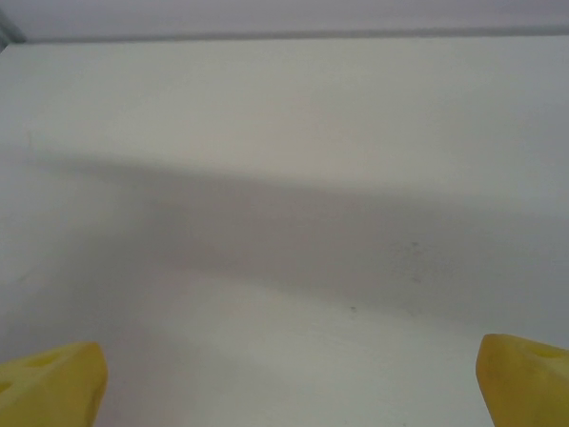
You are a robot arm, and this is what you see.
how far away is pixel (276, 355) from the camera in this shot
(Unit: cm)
28.4 centimeters

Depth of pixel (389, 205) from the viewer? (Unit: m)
0.324 meters

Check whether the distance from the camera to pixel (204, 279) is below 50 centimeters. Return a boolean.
true

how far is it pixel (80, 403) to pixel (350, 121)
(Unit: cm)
34.8 centimeters

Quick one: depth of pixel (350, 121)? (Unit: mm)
382 millimeters

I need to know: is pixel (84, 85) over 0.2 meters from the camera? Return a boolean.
true

